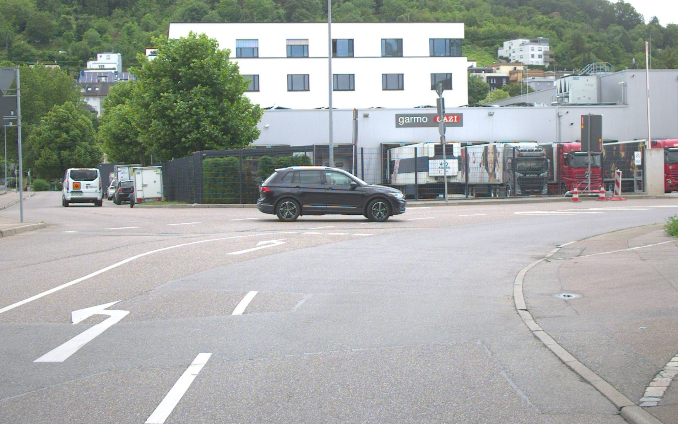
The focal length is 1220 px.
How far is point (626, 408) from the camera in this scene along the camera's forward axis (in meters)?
8.13

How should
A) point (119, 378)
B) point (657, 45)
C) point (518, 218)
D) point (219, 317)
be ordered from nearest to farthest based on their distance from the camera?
1. point (119, 378)
2. point (219, 317)
3. point (518, 218)
4. point (657, 45)

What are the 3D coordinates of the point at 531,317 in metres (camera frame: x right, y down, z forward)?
(2.15, 1.17, 13.59)

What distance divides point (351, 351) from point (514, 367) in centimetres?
154

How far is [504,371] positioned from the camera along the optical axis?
389 inches

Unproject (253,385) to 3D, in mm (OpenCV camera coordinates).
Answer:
(-640, 1285, 9085)

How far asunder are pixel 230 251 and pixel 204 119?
37386 mm

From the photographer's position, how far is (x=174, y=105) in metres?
61.8

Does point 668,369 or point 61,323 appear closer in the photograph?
point 668,369

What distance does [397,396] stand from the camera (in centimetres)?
864

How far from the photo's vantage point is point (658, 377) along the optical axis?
362 inches

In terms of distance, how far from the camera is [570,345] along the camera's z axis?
36.3ft

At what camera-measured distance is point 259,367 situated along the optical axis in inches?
390

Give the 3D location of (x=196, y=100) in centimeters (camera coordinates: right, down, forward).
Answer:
(-725, -563, 6175)

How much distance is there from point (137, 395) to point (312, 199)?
2743 cm

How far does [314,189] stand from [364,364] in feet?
84.9

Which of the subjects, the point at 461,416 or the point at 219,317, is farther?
the point at 219,317

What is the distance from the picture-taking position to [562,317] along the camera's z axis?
1334 centimetres

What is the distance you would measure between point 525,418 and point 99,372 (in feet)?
11.5

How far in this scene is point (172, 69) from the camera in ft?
205

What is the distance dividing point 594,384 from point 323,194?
2685 cm

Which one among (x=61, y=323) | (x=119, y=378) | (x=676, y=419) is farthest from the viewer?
(x=61, y=323)

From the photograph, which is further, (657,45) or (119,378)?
(657,45)
